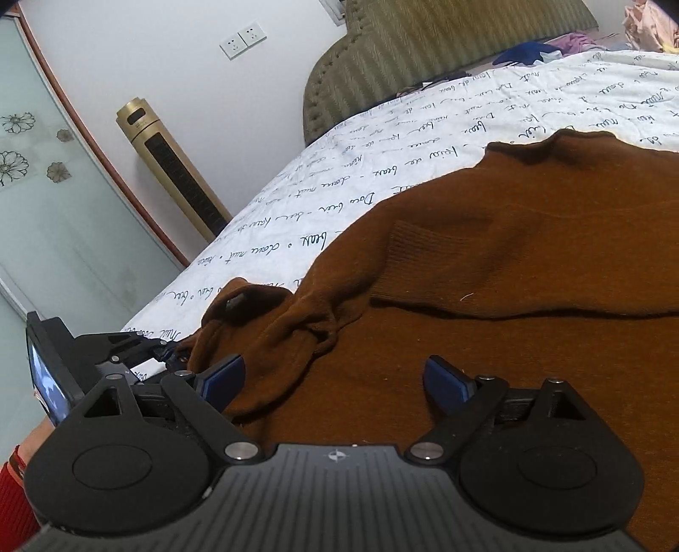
<question>How much farther off is point (103, 297) than point (563, 119)? Reply in plain English.</question>
<answer>The depth of point (103, 297) minus the depth of point (563, 119) comes out to 19.1 in.</answer>
<question>quick check: point (538, 398) or point (580, 266) closer to cam? Reply in plain English.</question>
<answer>Between point (538, 398) and point (580, 266), the lens is nearest to point (538, 398).</answer>
<question>point (456, 317) or point (267, 227) nearer to camera
Reply in plain English.</question>
<answer>Depth-wise, of point (456, 317) and point (267, 227), the nearer is point (456, 317).</answer>
<question>For this image, determine the depth of point (422, 339). Reply in plain English.</question>
<answer>Seen from the camera, point (422, 339) lies at a depth of 7.2 in.</answer>
<question>Distance, point (103, 297) to point (456, 317)? Reply in plain English.</question>
<answer>The distance separating point (103, 297) and point (456, 317) is roughly 38.6 in.</answer>
